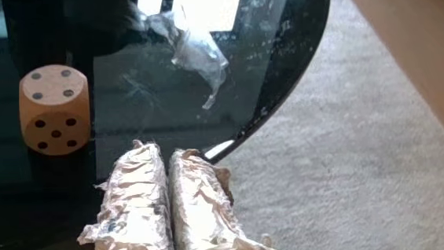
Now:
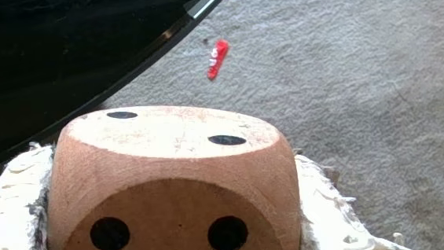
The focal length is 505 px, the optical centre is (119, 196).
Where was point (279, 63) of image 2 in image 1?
[282, 242]
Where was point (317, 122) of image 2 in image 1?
out of view
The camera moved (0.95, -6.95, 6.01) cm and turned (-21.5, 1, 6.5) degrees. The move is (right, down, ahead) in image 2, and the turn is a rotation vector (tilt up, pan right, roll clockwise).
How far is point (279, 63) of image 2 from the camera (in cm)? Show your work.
Match in image 1: (282, 242)
Lens distortion: small
Without the rotation = (282, 242) rotated by (21.5, -1, -6.5) degrees = (272, 30)
Shift in y = 30 - 63 = -33 px
Pixels from centre = 30 - 196 = -166 px
Depth = (focal length · move down - pixels from centre · move ahead) / shift = (505 · (-6.95) - (-166) · 6.01) / (-33) = (-3509.75 - (-997.66)) / (-33) = -2512.09 / (-33) = 76.1 cm
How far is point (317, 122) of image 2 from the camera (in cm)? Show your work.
Match in image 1: out of view, so can't triangulate
Depth ≈ 74.2 cm
